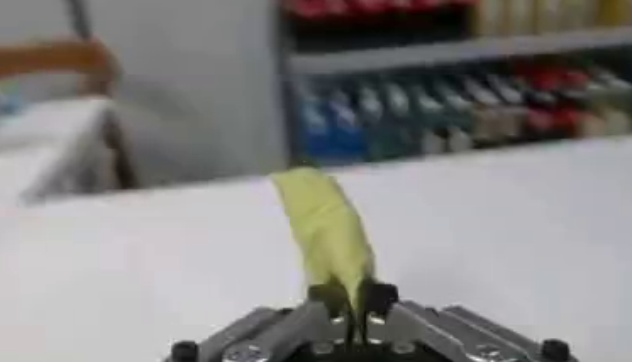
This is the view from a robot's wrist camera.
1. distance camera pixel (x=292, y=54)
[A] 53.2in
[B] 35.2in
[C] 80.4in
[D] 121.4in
A
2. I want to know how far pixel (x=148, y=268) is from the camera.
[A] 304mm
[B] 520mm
B
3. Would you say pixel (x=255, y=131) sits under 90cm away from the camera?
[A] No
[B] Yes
A
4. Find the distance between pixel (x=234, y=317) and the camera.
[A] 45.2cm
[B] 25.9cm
A
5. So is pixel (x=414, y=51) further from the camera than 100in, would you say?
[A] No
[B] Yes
A
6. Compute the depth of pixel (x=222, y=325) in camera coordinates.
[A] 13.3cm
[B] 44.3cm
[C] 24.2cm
B
